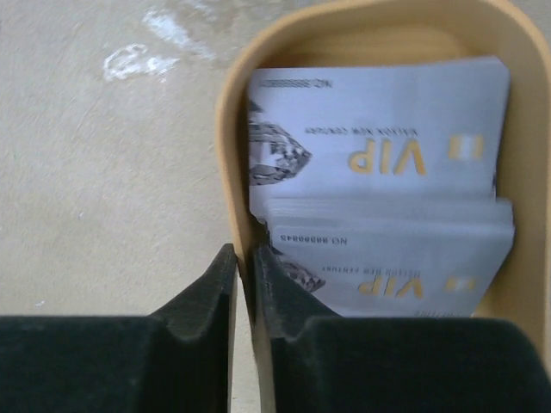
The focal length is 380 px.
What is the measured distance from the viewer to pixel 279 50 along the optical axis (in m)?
0.136

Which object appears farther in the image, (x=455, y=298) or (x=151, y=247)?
(x=151, y=247)

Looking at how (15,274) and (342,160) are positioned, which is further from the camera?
(15,274)

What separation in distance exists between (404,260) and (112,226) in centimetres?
13.2

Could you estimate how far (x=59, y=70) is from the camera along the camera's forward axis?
0.524 feet

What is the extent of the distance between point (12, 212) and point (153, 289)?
8.1cm

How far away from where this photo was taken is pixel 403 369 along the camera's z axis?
3.1cm

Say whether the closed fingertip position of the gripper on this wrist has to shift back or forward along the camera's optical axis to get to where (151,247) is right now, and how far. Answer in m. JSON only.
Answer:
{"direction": "forward", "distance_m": 0.029}

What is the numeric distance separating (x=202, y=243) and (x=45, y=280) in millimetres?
89

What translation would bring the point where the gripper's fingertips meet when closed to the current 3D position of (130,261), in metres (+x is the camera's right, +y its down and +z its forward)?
(-0.060, 0.010, 0.031)

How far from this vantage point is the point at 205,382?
5.5cm

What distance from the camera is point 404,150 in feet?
0.445

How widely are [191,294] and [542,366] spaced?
0.073 m

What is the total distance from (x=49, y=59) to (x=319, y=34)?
119 millimetres

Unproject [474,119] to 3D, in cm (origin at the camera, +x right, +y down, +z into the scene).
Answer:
(6.8, -3.0, 13.4)

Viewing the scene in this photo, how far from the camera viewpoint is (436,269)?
5.27 inches

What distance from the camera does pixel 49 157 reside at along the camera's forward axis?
0.170m

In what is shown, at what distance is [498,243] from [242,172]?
0.305 feet

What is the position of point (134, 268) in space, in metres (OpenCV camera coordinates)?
(-0.070, 0.031, 0.181)

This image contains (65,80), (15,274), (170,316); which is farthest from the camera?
(15,274)

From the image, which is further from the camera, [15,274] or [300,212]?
[15,274]

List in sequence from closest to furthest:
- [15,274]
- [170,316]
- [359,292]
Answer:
[170,316], [359,292], [15,274]

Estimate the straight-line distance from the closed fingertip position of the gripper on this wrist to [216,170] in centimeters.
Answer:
4.1

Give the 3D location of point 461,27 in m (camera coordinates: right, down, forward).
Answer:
(0.063, -0.061, 0.131)

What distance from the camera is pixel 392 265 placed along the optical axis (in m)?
0.134

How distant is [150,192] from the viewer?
171mm

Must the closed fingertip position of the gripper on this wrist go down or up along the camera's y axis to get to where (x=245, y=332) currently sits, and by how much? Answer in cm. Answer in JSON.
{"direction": "down", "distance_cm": 4.6}
